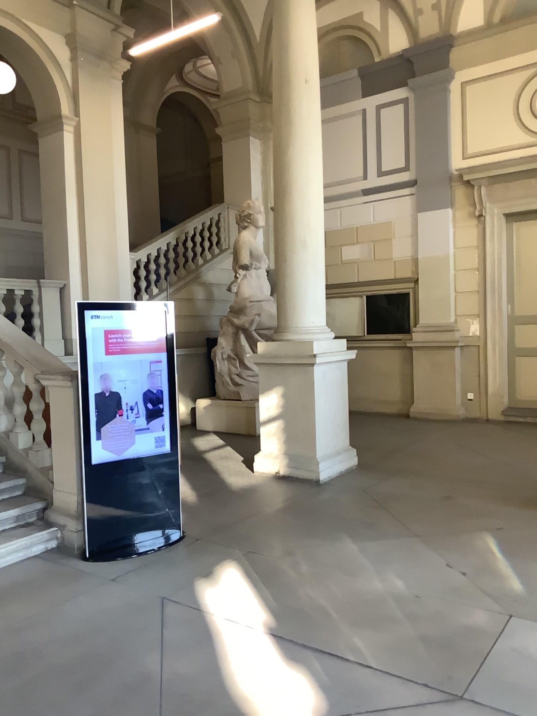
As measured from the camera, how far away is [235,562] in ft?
13.0

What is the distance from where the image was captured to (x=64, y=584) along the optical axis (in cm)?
371

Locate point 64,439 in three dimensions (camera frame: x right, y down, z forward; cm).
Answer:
(-153, 67, 447)

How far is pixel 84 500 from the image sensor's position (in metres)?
4.24

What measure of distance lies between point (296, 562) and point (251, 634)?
0.95m

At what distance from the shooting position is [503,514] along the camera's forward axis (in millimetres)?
4691

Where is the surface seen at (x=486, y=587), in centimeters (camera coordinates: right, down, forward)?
(128, 138, 346)

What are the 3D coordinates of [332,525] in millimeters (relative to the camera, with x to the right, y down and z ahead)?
(512, 1374, 4637)

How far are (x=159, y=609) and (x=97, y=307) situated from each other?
214 cm

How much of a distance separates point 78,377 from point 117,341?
0.40 meters

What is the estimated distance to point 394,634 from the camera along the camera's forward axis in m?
2.98

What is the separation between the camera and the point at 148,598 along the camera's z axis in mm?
3471

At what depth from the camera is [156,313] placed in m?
4.59

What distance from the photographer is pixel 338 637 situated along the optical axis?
2975 millimetres

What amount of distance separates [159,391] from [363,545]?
189 centimetres

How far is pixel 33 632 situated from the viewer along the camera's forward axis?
3117 millimetres
